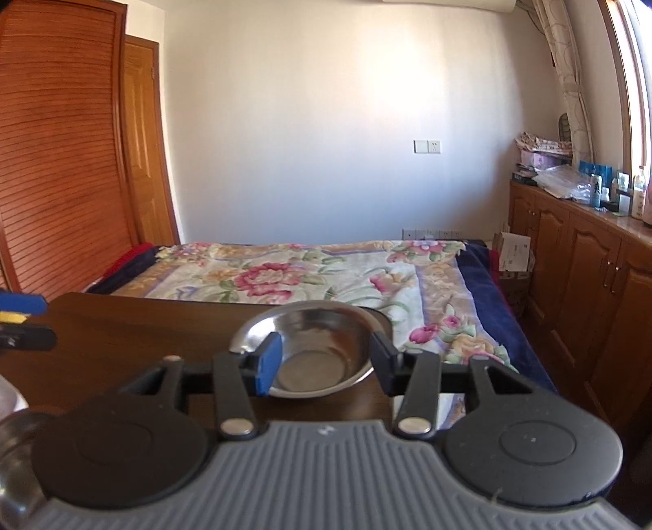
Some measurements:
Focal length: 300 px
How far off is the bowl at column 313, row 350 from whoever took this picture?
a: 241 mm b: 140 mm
a
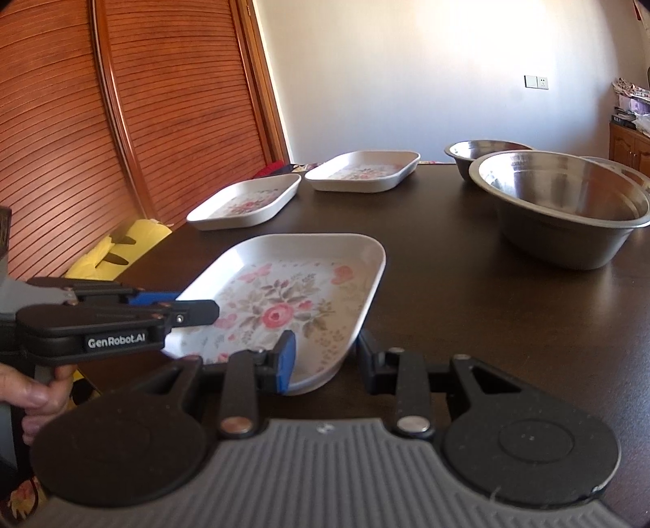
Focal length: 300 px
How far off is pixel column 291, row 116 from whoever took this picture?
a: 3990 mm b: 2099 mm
b
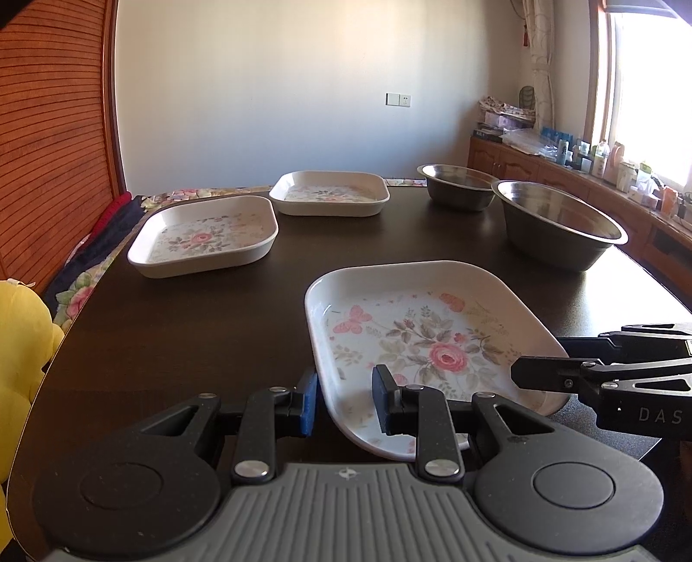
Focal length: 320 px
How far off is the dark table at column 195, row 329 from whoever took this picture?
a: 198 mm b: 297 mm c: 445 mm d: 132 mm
a
